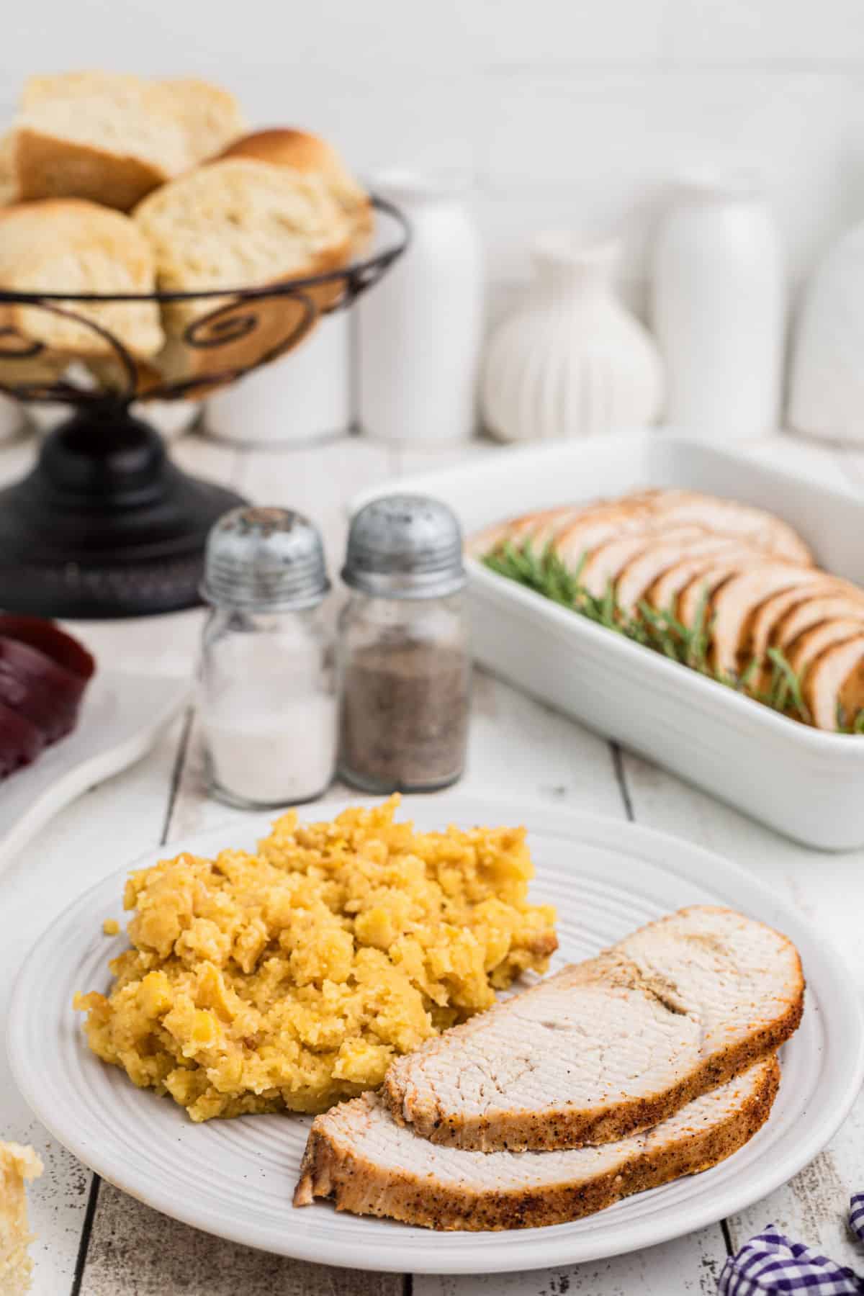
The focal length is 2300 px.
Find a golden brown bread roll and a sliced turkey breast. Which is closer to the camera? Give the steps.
Golden brown bread roll: at (237, 254), depth: about 96.6 cm
Sliced turkey breast: at (520, 1179), depth: about 63.1 cm
Depths: 63.1 < 96.6
Answer: sliced turkey breast
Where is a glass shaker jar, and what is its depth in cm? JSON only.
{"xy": [267, 661], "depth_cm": 84.5}
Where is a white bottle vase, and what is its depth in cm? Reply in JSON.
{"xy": [423, 322], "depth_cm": 125.6}
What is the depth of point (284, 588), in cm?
81.8
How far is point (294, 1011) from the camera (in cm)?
67.5
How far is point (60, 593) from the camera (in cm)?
100.0
